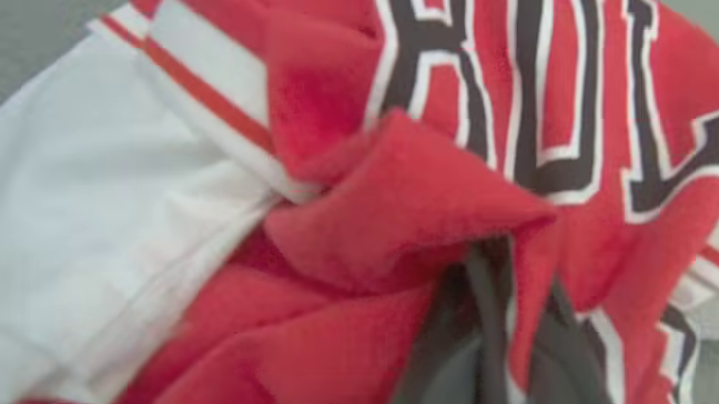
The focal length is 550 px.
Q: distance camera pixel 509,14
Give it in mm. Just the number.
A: 138
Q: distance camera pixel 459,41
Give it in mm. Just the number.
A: 136
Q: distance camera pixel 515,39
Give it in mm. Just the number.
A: 137
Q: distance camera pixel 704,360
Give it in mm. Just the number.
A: 148
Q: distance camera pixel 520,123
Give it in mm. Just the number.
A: 133
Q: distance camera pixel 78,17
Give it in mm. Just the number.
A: 206
